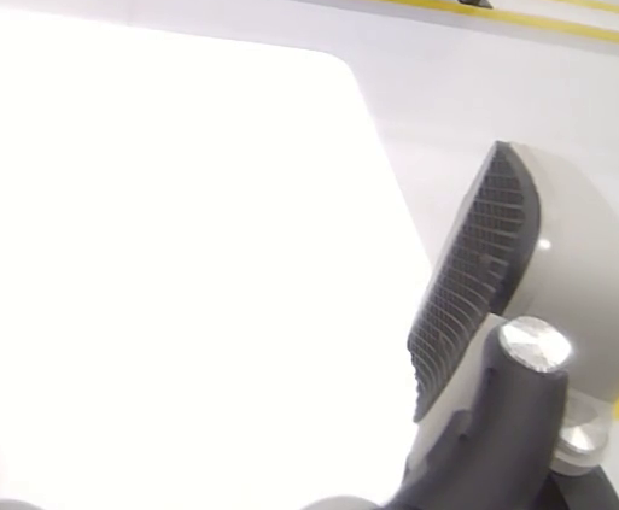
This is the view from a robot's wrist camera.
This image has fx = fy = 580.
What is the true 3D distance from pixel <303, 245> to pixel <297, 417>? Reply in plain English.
Roughly 11.6 cm in a straight line.

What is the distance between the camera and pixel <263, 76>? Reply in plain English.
That's 49.7 cm.

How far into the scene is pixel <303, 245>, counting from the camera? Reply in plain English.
It's about 38.5 cm away.

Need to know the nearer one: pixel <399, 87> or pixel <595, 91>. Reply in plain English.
The nearer one is pixel <399, 87>.

